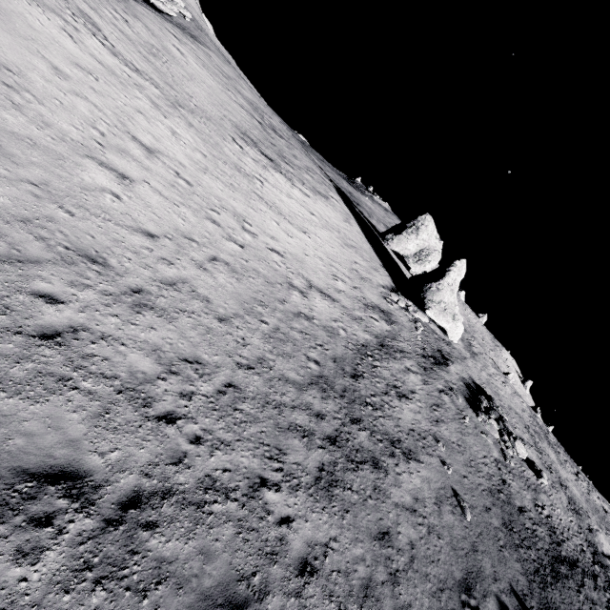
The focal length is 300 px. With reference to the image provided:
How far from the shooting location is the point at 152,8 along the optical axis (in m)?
28.0

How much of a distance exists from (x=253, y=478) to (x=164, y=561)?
2.77 meters

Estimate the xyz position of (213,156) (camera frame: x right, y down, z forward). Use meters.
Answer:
(-5.51, -8.97, 18.47)

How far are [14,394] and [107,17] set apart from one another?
21.9 metres

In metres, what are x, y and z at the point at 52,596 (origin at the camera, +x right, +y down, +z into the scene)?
(-3.84, 4.44, 4.65)

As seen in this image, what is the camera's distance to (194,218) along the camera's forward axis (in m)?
13.8

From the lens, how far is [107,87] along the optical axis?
46.0 ft

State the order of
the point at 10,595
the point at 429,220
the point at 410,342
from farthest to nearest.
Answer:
the point at 429,220 > the point at 410,342 > the point at 10,595

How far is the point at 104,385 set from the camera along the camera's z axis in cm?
717

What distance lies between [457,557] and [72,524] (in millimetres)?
12849

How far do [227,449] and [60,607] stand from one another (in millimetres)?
4097

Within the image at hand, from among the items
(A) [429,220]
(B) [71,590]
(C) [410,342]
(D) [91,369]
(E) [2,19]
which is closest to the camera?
(B) [71,590]

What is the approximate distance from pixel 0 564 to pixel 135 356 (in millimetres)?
4416

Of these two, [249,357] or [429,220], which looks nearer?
[249,357]

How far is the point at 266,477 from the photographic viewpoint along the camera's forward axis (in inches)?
338

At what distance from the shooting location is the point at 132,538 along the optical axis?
226 inches

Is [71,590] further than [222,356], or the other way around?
[222,356]

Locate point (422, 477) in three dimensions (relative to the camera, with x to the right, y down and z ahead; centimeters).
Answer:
(517, 755, 1339)

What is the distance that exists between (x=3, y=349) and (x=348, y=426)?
1089cm

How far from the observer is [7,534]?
15.4ft

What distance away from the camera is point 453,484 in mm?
14367

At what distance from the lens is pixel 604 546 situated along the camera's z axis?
20.1 metres

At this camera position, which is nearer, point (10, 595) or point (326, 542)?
point (10, 595)
